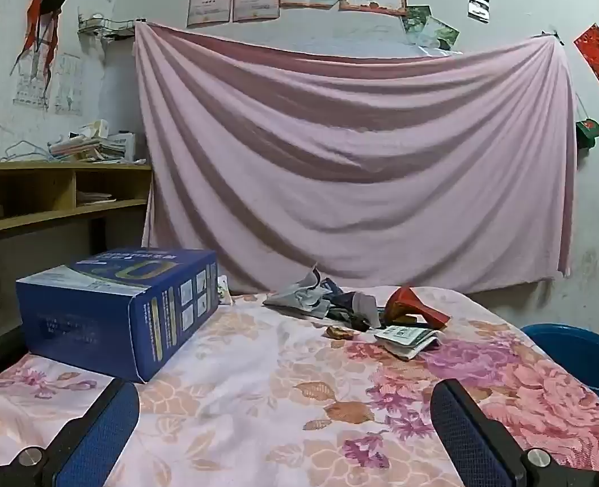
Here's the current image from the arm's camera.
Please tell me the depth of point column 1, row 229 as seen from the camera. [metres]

about 0.56 m

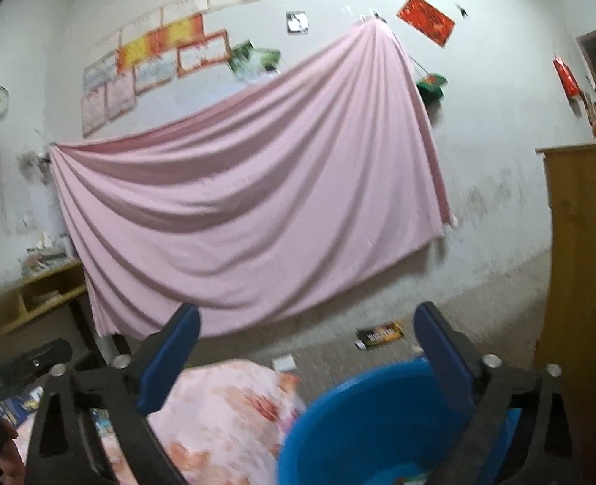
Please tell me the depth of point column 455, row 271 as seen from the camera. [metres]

about 1.17 m

